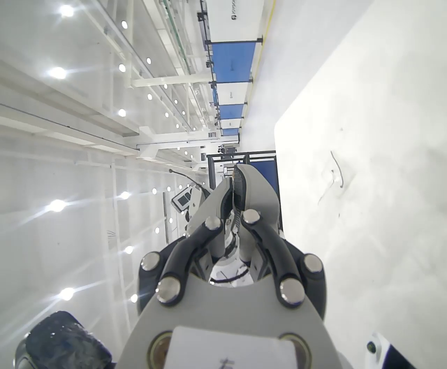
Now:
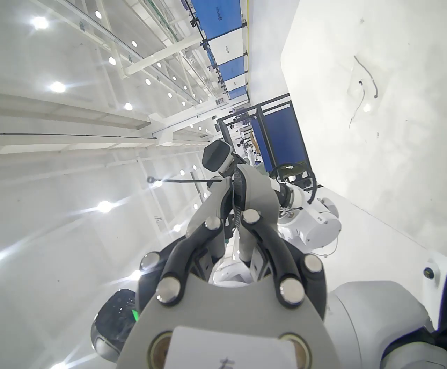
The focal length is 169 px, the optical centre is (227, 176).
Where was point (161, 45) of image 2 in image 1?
[173, 70]
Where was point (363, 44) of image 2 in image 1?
[339, 145]
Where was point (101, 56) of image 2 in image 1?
[113, 60]
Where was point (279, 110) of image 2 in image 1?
[264, 161]
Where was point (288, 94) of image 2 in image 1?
[274, 151]
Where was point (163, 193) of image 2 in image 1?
[126, 207]
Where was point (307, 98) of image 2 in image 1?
[288, 165]
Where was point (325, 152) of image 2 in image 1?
[295, 215]
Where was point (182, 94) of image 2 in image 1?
[179, 118]
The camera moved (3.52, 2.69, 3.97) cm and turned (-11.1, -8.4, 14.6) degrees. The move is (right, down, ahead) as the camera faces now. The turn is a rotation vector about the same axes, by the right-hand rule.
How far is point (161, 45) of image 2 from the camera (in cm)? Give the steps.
Same point in image 1: (173, 70)
Lens distortion: too large to triangulate
Depth by eye ≈ 515.3 cm
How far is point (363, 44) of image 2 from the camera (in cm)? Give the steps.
Same point in image 1: (339, 145)
Lens distortion: too large to triangulate
Depth by eye ≈ 28.6 cm
